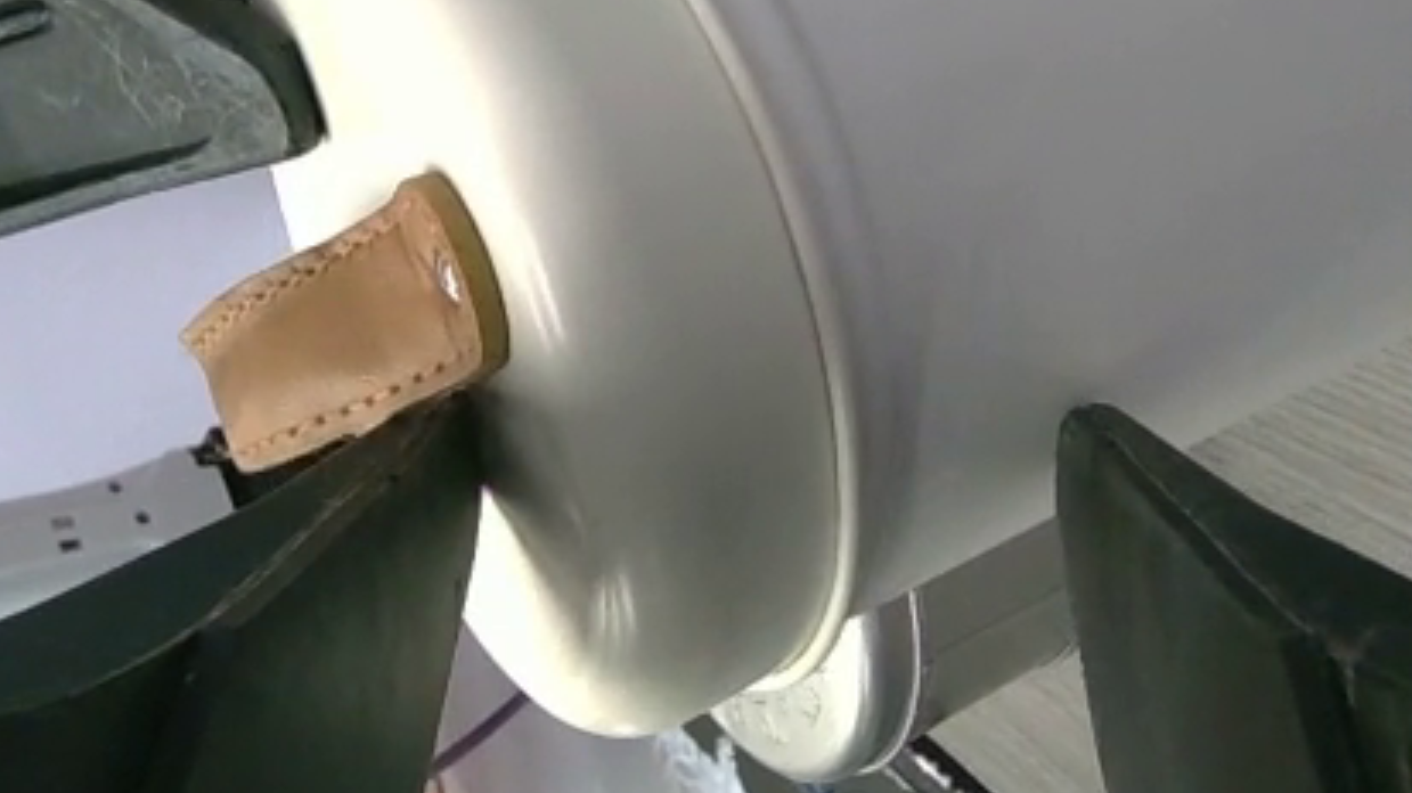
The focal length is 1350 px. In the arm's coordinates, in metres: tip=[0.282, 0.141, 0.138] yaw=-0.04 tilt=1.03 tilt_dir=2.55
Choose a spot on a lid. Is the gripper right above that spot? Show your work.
Lid: at (500, 39)
Spot straight below the gripper: (769, 422)
Gap right in the picture ≈ -0.006 m
Gap up in the picture ≈ 0.046 m
Picture right, in the arm's axes = (cos(yaw), sin(yaw)) = (cos(-0.04), sin(-0.04)) = (0.999, -0.040)
Picture up, in the arm's axes = (-sin(yaw), cos(yaw)) = (0.040, 0.999)
Move = gap right × picture right + gap up × picture up = -0.006 × (0.999, -0.040) + 0.046 × (0.040, 0.999) = (-0.004, 0.046) m
Target = tip + move = (0.282, 0.141) + (-0.004, 0.046) = (0.278, 0.187) m
Length of the move = √((-0.004)² + 0.046²) = 0.046 m
Lined up (within 0.02 m)? 0.046 ≥ 0.02, so no
